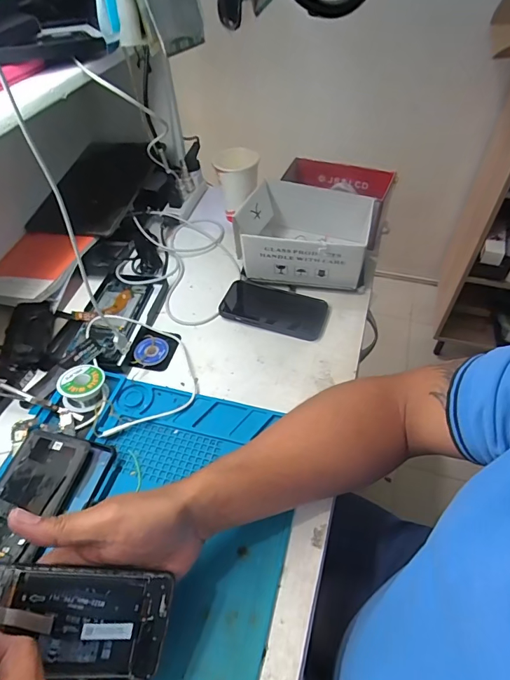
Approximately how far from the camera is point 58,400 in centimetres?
49.0

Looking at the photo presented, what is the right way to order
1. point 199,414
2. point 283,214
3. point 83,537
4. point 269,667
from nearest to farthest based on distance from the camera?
point 83,537 < point 269,667 < point 199,414 < point 283,214

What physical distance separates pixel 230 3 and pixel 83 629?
0.73 m

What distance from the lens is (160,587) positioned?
1.042 feet

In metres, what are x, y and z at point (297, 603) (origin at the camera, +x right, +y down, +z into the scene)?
(0.038, 0.237, 0.365)

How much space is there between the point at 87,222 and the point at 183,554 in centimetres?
55.6

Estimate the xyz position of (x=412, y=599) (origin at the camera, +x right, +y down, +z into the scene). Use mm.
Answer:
(127, 208, 324)

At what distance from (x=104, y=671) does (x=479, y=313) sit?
53.28 inches

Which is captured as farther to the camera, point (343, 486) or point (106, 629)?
point (343, 486)

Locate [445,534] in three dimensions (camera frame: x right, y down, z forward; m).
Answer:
(0.151, 0.154, 0.320)

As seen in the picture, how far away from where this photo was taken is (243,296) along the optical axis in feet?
2.14

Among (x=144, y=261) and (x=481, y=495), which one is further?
(x=144, y=261)

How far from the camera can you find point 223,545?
394 mm

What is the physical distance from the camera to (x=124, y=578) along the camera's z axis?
312 millimetres

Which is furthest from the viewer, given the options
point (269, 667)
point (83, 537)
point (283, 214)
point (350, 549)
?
point (283, 214)

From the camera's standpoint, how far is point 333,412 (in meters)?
0.39

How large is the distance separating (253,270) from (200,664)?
0.48 metres

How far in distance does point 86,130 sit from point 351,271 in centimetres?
64.0

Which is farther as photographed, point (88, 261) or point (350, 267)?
point (88, 261)

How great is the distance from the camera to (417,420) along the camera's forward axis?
37.3 centimetres

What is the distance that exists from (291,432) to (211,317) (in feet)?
0.90

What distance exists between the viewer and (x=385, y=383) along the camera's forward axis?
16.27 inches

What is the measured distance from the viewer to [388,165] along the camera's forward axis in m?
1.26
